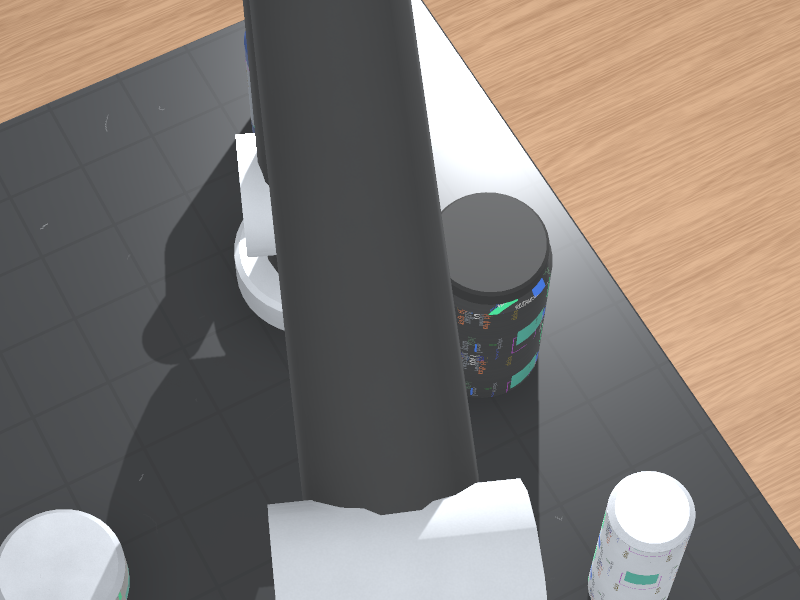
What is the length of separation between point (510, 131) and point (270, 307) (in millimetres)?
242

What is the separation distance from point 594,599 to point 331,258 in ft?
2.081

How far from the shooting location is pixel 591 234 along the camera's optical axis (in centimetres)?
248.4

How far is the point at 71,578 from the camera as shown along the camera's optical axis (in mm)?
1275

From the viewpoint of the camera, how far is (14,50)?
2.610 metres

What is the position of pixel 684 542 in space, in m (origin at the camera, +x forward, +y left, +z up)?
(1.195, -0.171, -0.145)

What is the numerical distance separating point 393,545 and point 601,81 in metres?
1.983

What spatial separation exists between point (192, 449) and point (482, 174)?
0.302m

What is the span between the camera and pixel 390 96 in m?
0.744

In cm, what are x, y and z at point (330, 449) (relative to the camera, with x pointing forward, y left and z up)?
(69.4, 2.4, -5.2)

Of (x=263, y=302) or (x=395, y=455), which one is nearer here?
(x=395, y=455)

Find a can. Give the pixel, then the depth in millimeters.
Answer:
(641,538), 1187 millimeters

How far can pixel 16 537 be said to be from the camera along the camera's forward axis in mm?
1288

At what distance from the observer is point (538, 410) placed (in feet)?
4.513

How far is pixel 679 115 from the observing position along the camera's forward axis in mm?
2573

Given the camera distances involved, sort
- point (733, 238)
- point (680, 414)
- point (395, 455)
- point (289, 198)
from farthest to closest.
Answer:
1. point (733, 238)
2. point (680, 414)
3. point (289, 198)
4. point (395, 455)

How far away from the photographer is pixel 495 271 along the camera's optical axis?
1261 mm

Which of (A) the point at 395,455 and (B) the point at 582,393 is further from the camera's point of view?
(B) the point at 582,393
